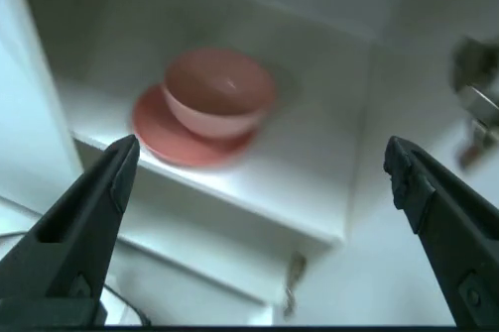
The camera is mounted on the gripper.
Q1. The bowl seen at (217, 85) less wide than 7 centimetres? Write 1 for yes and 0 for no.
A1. 0

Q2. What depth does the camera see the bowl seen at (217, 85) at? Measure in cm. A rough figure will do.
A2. 43 centimetres.

